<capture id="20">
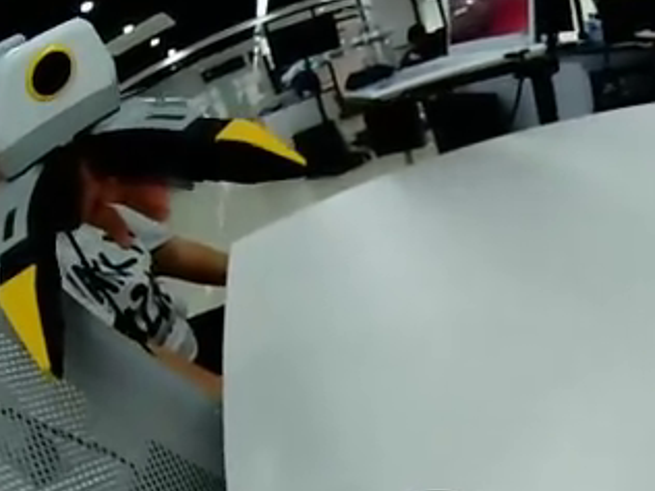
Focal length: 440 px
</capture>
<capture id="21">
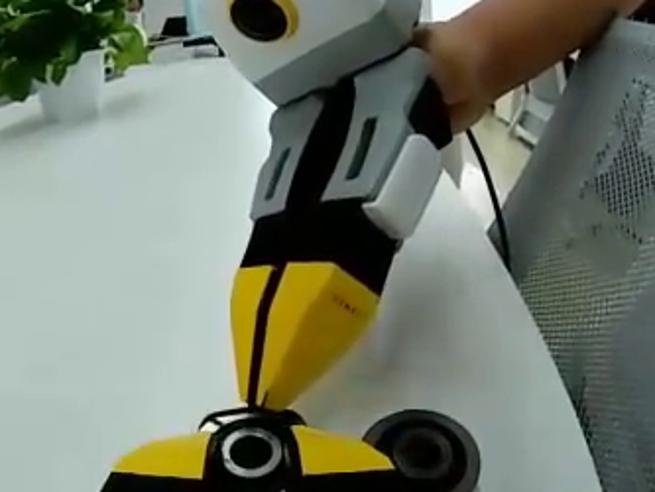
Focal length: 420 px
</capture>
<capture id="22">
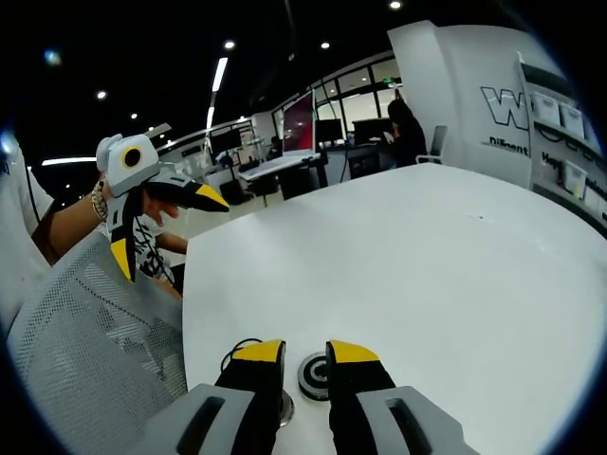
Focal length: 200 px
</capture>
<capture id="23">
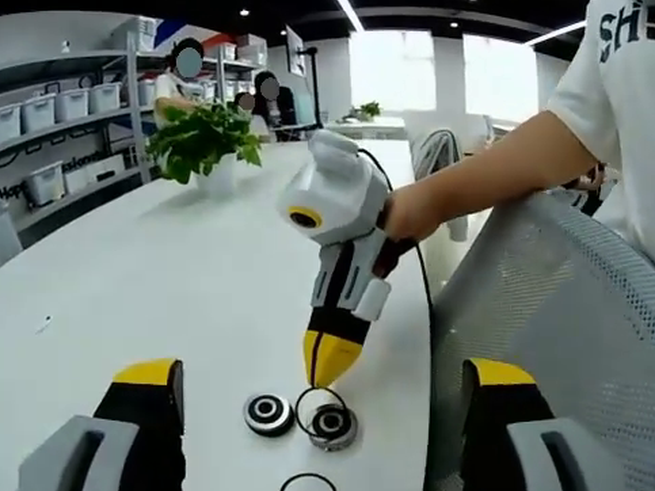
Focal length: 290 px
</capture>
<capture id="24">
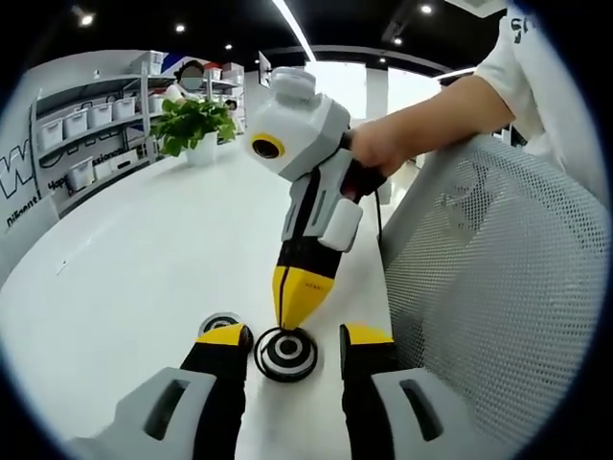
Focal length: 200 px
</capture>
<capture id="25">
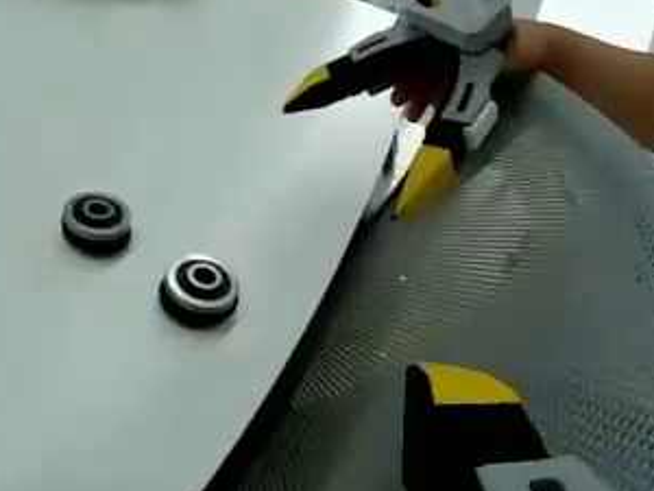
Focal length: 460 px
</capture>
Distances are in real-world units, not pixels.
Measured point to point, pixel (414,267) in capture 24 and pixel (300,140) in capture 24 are 177 mm apart.
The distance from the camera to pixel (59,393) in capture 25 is 176 mm.
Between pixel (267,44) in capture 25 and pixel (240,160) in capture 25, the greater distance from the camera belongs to pixel (267,44) in capture 25.
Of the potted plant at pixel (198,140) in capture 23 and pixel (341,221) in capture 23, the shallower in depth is pixel (341,221) in capture 23.
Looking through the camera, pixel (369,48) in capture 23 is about 4653 mm away.
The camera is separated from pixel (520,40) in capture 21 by 213 mm.
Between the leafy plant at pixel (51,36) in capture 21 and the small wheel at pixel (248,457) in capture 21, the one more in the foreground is the small wheel.
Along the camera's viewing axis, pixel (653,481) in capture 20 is 105 mm out.
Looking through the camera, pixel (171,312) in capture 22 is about 241 mm away.
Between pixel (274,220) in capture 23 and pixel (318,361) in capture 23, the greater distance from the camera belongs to pixel (274,220) in capture 23.
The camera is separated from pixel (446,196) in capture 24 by 182 mm.
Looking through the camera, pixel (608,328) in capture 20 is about 181 mm away.
